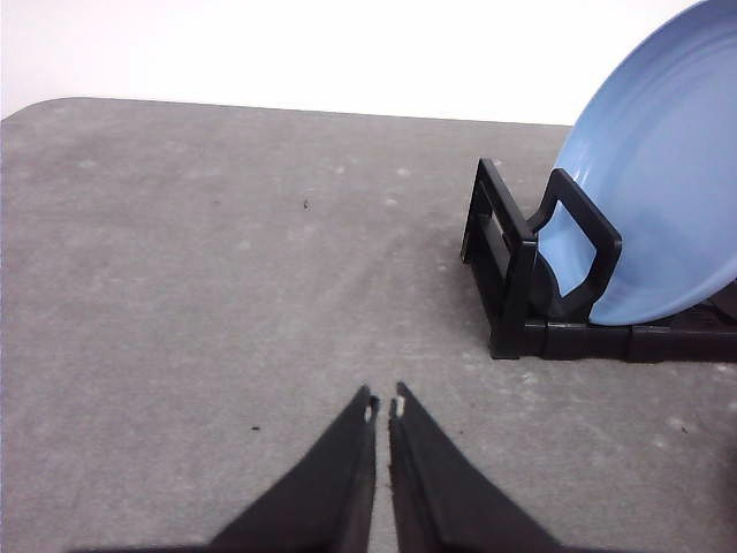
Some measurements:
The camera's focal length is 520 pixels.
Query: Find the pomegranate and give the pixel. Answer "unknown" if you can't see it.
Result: unknown
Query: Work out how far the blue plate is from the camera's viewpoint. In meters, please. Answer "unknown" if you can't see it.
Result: 0.323
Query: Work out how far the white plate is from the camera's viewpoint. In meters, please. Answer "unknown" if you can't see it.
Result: unknown
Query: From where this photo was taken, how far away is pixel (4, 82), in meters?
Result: 0.683
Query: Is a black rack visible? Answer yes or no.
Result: yes
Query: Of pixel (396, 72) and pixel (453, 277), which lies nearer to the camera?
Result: pixel (453, 277)
